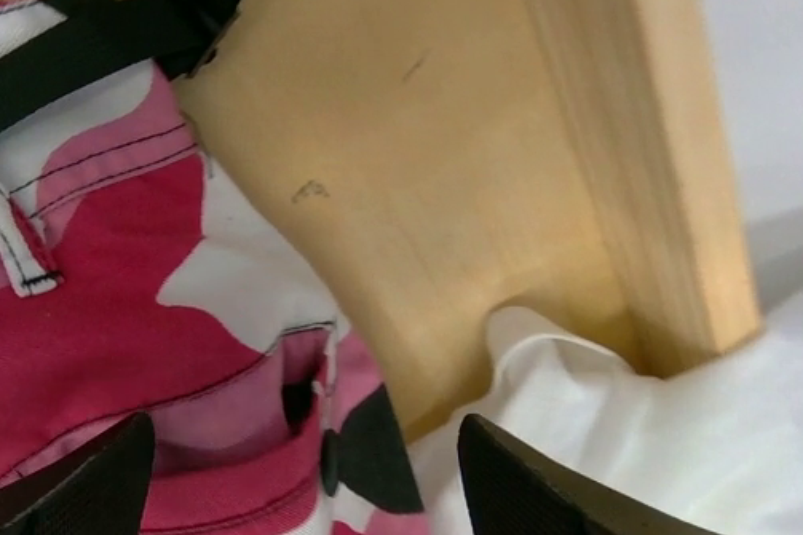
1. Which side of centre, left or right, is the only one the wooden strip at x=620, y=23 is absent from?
Left
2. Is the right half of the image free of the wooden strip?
No
